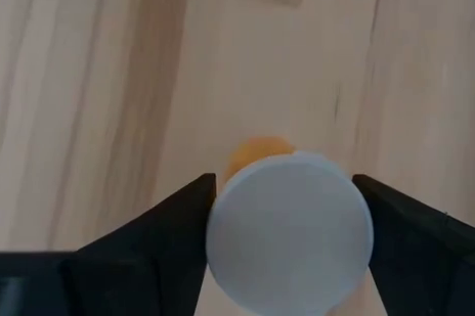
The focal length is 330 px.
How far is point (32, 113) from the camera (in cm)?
18.6
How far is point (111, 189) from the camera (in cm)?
18.8
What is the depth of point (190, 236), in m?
0.077
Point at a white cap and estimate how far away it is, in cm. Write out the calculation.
Pixel: (290, 227)
Opposite edges: (207, 234), (372, 234)
Size in pixels = 372 - 207 = 165 px
Real size ≈ 4.4 cm
Distance from the camera = focal length × real size / size in pixels = 330 × 4.4 / 165 = 8.8 cm
